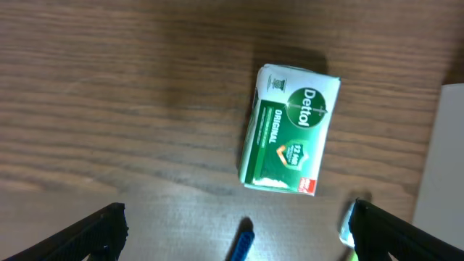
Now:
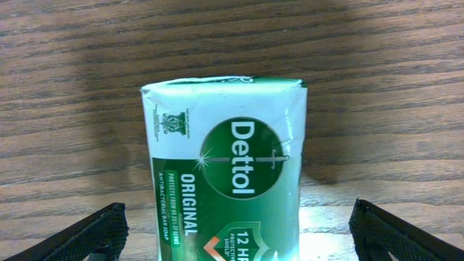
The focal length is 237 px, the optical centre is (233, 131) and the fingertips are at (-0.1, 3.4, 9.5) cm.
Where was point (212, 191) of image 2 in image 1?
[289, 121]
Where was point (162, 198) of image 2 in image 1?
[262, 120]
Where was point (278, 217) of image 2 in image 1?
[316, 141]
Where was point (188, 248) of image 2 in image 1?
[268, 150]
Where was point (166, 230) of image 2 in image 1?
[258, 139]
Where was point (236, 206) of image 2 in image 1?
[298, 131]
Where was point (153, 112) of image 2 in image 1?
[268, 76]
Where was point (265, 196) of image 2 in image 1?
[313, 128]
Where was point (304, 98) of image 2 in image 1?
[338, 86]
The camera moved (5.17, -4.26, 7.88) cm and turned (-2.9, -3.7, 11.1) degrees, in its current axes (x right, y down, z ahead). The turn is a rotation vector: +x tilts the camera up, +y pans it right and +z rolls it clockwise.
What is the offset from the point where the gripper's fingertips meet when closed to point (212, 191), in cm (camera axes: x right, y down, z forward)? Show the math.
Match in image 1: (289, 121)
Lens distortion: small
Corrected for the turn = (289, 121) rotated by (2.9, 3.7, -11.1) degrees = (301, 96)
Disparity in y = 96 - 191 = -95 px
Pixels from centre = 96 - 131 = -35 px
Depth = (focal length * move down - pixels from centre * move ahead) / disparity = (237 * (-4.26) - (-35) * 7.88) / (-95) = (-1009.62 - (-275.8)) / (-95) = -733.82 / (-95) = 7.7 cm
Right of the camera = (x - centre x) * depth / focal length = (212 - 233) * 7.7 / 237 = -0.7 cm
Down from the camera = (y - centre y) * depth / focal length = (191 - 131) * 7.7 / 237 = 1.9 cm
Offset = (right, down, depth) - fingertips = (-0.7, 1.9, 7.7) - (-0.1, 3.4, 9.5) = (-0.6, -1.5, -1.8) cm
If I closed now, would that point be between the fingertips? no
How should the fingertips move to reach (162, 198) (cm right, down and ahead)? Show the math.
Match in image 1: (262, 120)
Lens distortion: small
Corrected for the turn = (262, 120) rotated by (2.9, 3.7, -11.1) degrees = (274, 101)
Disparity in x = 274 - 162 = 112 px
Pixels from centre = 274 - 233 = 41 px
Depth = (focal length * move right - pixels from centre * move ahead) / disparity = (237 * 5.17 - 41 * 7.88) / 112 = (1225.29 - 323.08) / 112 = 902.21 / 112 = 8.1 cm
Right of the camera = (x - centre x) * depth / focal length = (162 - 233) * 8.1 / 237 = -2.4 cm
Down from the camera = (y - centre y) * depth / focal length = (198 - 131) * 8.1 / 237 = 2.3 cm
Offset = (right, down, depth) - fingertips = (-2.4, 2.3, 8.1) - (-0.1, 3.4, 9.5) = (-2.3, -1.1, -1.4) cm
If I closed now, would that point be between the fingertips? maybe
